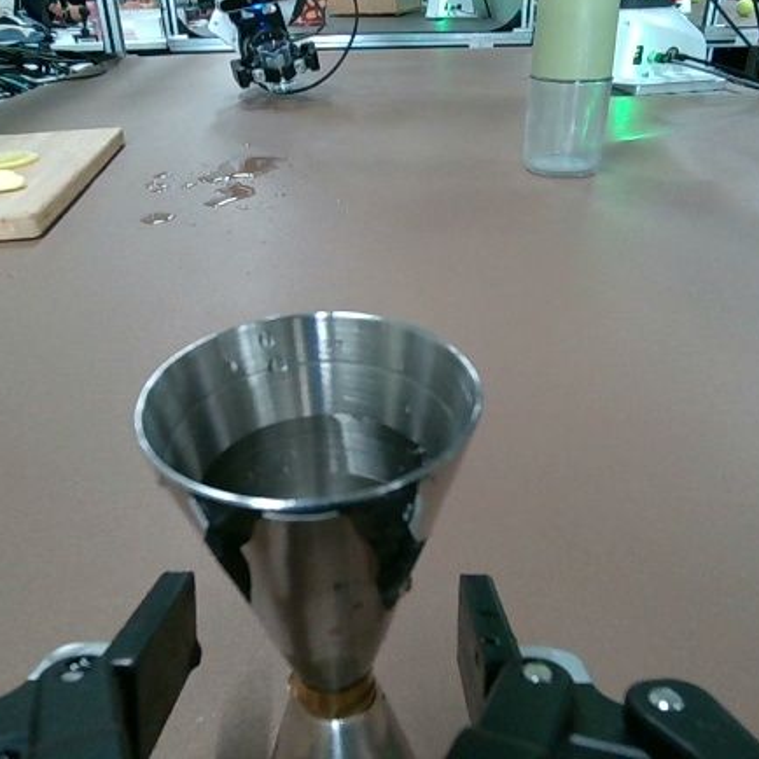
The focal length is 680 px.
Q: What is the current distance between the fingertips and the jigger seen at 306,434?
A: About 6.6 centimeters.
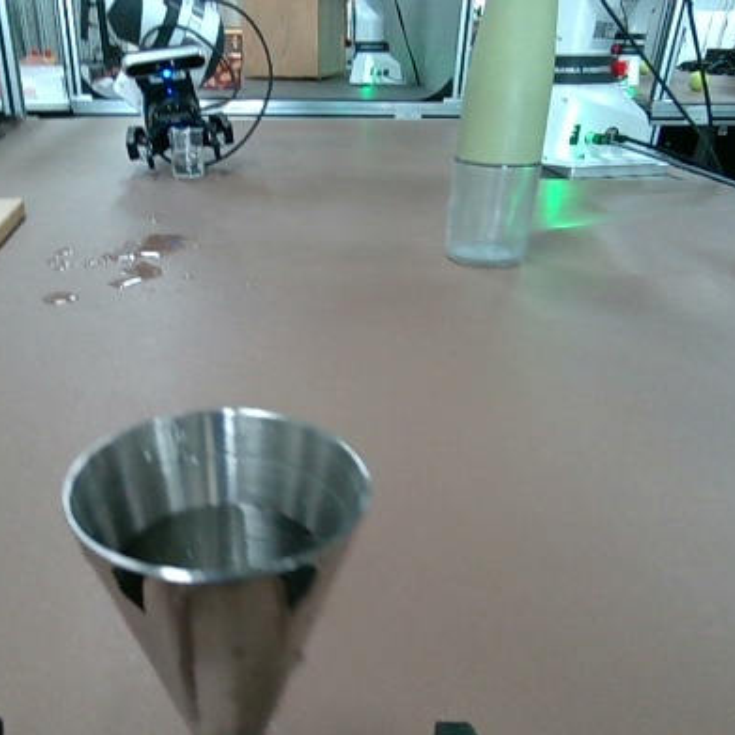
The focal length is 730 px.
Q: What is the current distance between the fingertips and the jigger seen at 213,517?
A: About 5.8 centimeters.
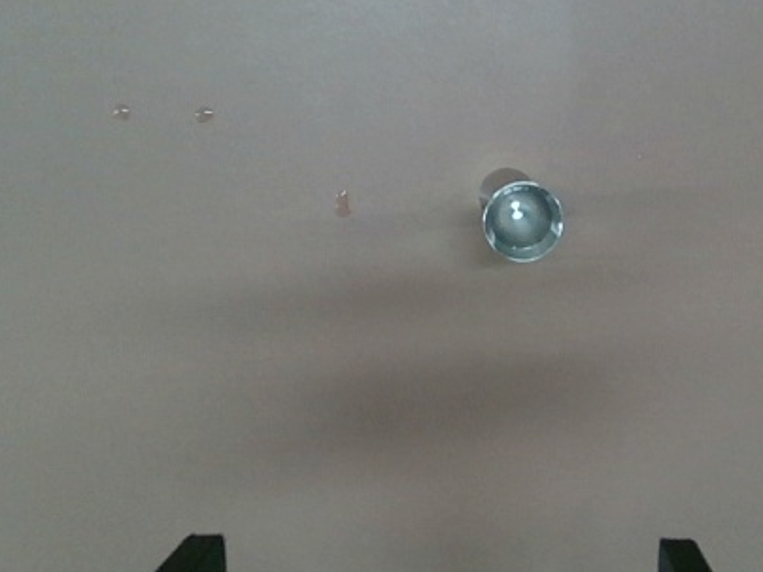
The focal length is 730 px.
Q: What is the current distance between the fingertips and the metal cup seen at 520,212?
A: About 40.0 centimeters.
